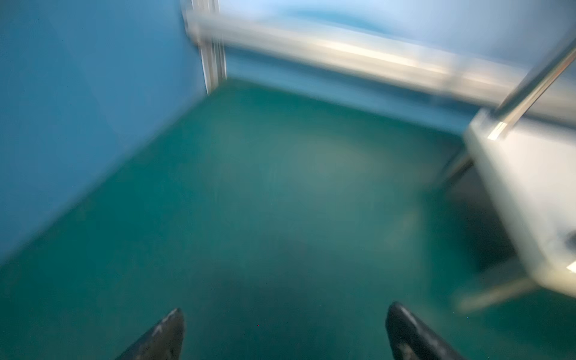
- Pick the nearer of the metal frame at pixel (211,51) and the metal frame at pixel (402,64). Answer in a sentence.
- The metal frame at pixel (402,64) is in front.
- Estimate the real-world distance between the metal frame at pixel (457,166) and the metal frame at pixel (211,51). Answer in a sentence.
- My estimate is 42.7 cm.
